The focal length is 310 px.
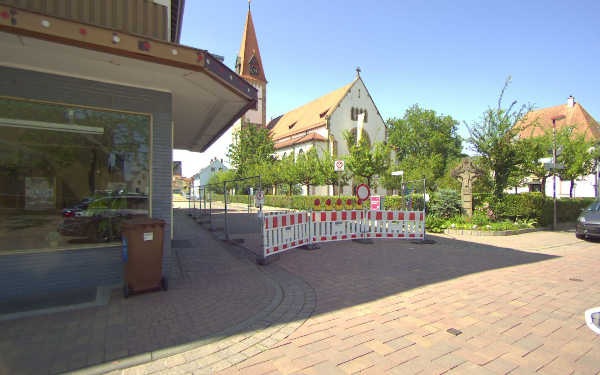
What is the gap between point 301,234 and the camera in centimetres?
876

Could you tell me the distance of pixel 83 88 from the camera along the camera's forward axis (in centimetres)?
472

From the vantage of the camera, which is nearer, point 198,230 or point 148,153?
point 148,153

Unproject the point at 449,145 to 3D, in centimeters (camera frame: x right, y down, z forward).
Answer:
(2879, -833, 6003)

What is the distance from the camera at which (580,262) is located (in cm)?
694

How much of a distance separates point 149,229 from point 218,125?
4.25 m

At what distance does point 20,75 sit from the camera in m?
4.33

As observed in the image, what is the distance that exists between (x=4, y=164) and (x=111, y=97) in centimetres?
829

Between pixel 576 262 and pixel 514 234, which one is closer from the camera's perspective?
pixel 576 262

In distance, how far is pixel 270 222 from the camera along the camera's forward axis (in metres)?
7.47

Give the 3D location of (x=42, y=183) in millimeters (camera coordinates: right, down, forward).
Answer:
(-7329, -166, 8669)

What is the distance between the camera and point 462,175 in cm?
1376

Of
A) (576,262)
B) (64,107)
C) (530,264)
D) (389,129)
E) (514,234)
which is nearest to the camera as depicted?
(64,107)

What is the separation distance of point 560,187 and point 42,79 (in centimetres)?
5107

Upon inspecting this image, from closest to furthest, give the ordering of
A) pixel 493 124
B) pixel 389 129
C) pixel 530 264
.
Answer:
pixel 530 264 < pixel 493 124 < pixel 389 129

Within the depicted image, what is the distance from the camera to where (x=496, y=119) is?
13.4 meters

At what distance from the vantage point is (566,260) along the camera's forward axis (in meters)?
7.16

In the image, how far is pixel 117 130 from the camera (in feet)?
28.4

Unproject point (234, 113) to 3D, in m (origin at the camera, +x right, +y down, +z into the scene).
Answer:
(-1.48, -1.59, 6.67)

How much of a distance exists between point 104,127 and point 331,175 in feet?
46.8

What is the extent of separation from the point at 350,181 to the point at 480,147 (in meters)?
34.1

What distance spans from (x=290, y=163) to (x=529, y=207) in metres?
16.1

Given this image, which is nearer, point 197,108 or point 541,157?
point 197,108
